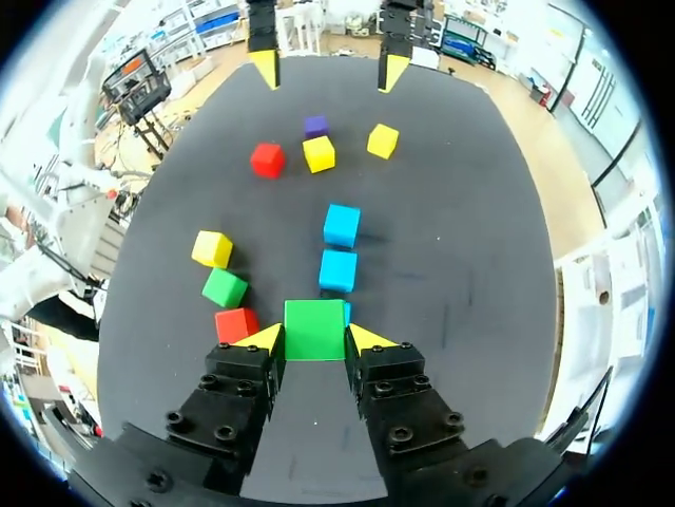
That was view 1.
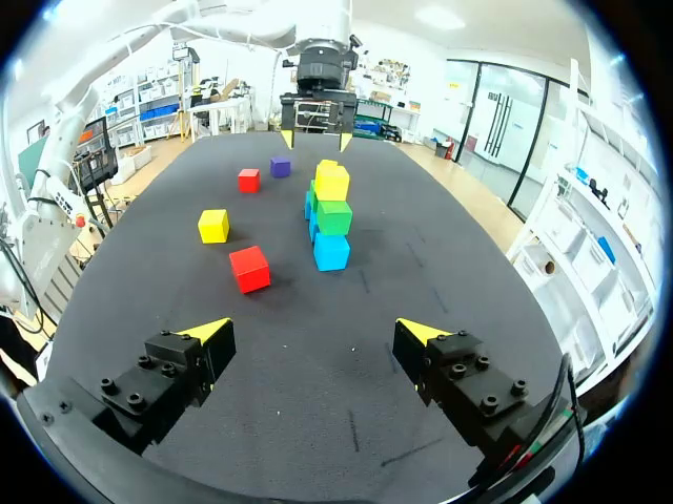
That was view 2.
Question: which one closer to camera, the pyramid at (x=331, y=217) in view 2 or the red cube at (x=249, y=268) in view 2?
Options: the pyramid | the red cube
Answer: the red cube

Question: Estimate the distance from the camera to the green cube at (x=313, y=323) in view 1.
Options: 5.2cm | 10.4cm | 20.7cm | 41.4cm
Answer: 10.4cm

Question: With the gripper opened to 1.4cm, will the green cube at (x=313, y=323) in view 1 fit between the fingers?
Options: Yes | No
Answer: No

